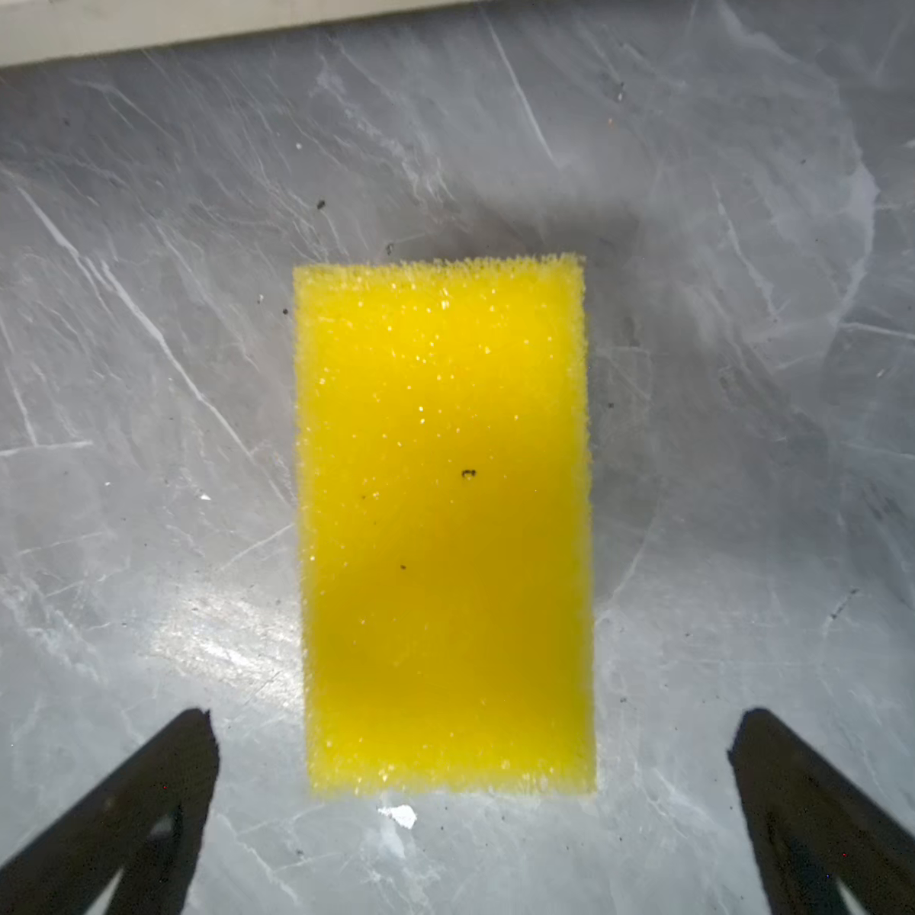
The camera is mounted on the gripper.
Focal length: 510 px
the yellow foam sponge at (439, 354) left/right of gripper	Left.
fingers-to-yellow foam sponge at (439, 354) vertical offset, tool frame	5.2 cm up.
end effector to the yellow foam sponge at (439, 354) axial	5.4 cm.
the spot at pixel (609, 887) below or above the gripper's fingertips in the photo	Below.
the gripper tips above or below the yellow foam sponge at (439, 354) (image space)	Below.
